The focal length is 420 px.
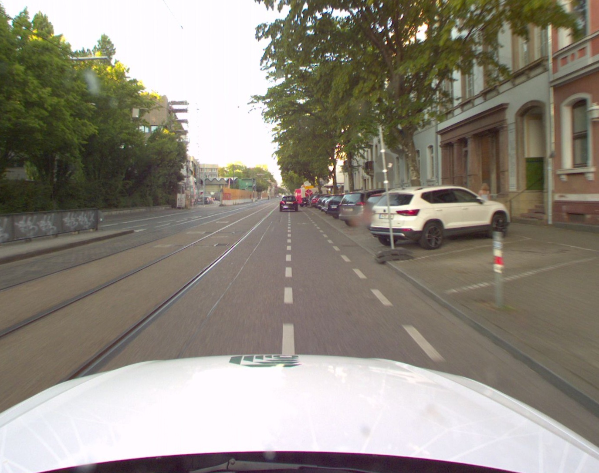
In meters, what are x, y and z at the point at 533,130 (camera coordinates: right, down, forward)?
(8.75, -4.07, 16.76)

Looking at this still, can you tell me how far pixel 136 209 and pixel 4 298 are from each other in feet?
122

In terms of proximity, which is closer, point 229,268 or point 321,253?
point 229,268

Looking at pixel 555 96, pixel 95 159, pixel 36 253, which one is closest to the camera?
pixel 36 253

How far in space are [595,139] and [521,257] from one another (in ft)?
21.5

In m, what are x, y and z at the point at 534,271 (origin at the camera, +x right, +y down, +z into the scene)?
(3.90, 0.55, 7.68)

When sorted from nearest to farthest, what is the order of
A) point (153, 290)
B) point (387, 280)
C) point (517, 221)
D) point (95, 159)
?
point (153, 290) < point (387, 280) < point (517, 221) < point (95, 159)

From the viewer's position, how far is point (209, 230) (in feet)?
57.8

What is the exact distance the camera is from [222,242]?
13019mm

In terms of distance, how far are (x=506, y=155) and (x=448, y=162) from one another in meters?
6.79

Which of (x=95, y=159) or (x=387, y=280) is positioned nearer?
(x=387, y=280)

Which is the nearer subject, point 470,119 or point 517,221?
point 517,221

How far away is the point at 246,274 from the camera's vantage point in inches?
314

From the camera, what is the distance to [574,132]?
550 inches

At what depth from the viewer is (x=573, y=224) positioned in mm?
13909

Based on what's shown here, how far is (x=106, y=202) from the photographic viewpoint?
36035mm

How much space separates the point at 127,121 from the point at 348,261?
32.5 m

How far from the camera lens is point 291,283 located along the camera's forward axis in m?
7.23

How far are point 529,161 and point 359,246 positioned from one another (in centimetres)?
868

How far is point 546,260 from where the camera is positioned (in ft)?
28.2

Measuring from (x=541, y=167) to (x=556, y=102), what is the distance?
3.05 metres

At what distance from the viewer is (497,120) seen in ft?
59.5

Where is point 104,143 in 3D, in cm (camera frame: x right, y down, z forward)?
(-1723, -804, 3480)
